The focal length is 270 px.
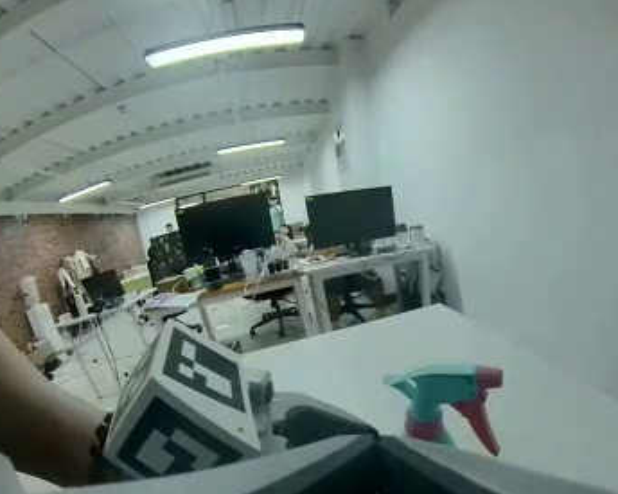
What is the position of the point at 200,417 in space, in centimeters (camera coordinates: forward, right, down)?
(11.1, -5.4, 7.6)

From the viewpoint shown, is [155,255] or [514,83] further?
[155,255]

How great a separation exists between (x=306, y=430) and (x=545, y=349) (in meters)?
1.404

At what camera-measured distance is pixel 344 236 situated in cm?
185.8

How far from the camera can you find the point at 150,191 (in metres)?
5.057

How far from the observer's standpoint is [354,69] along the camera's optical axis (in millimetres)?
2619

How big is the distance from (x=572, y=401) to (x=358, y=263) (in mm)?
1442

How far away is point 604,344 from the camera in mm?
617

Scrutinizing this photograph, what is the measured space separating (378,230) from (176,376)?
1.834 metres

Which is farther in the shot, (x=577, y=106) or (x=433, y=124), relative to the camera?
(x=433, y=124)

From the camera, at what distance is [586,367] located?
27.41 inches

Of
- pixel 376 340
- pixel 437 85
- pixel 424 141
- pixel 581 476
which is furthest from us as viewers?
pixel 424 141

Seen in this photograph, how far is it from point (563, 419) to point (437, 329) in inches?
14.70

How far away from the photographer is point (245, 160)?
189.25 inches

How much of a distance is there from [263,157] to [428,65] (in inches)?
139.76

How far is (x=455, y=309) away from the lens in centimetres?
171.7

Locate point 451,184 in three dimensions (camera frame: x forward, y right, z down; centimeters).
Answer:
(158.5, 89.0, -43.6)

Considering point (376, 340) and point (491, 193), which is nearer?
point (376, 340)

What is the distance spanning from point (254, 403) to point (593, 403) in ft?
1.601

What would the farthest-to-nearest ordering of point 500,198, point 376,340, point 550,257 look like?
point 500,198 > point 550,257 > point 376,340

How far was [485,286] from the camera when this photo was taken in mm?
1378

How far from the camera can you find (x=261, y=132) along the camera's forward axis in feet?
15.455

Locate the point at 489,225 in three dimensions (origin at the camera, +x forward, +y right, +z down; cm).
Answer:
(129.2, 98.0, -15.5)
